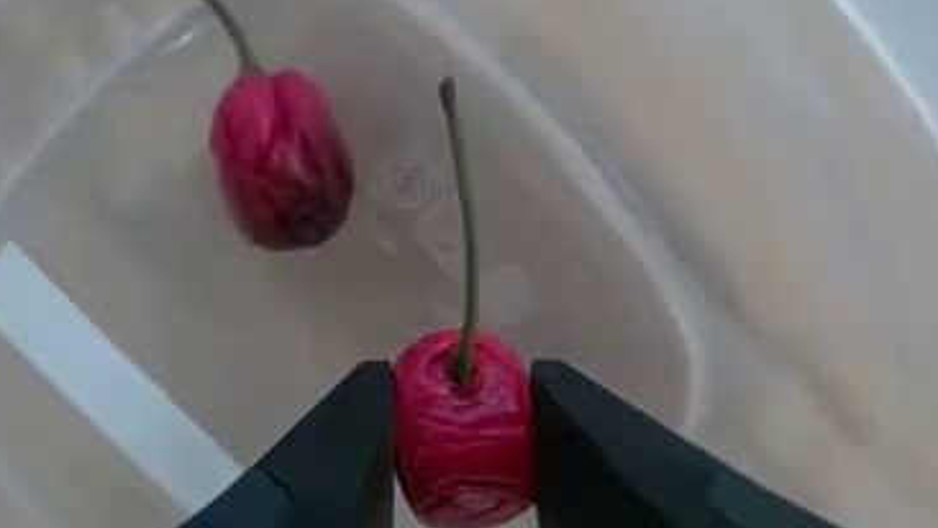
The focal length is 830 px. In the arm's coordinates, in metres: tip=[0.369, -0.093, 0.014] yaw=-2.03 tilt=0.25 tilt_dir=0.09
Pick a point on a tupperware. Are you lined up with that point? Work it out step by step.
Tupperware: pixel (839, 96)
Spot straight below the gripper: (467, 397)
Offset right in the picture ≈ 0.053 m
Offset up in the picture ≈ 0.040 m
Picture right, in the arm's axes = (cos(yaw), sin(yaw)) = (cos(-2.03), sin(-2.03)) = (-0.443, -0.896)
Picture up, in the arm's axes = (-sin(yaw), cos(yaw)) = (0.896, -0.443)
Move = offset right × picture right + offset up × picture up = 0.053 × (-0.443, -0.896) + 0.040 × (0.896, -0.443) = (0.012, -0.065) m
Goal = tip + move = (0.369, -0.093) + (0.012, -0.065) = (0.381, -0.158) m
Distance to move = √(0.012² + (-0.065)²) = 0.066 m
Lined up (within 0.02 m)? 0.066 ≥ 0.02, so no
